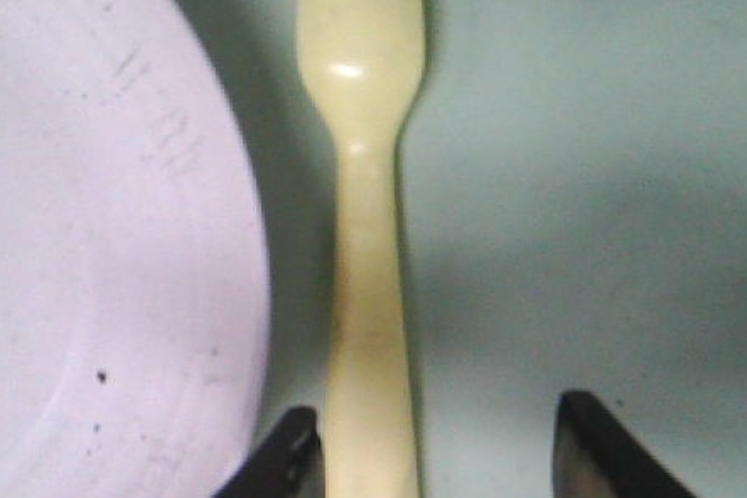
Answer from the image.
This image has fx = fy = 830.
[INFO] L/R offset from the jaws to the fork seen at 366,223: left 18 millimetres
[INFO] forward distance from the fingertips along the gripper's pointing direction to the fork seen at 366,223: 67 millimetres
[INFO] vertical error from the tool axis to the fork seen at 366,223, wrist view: up 12 millimetres
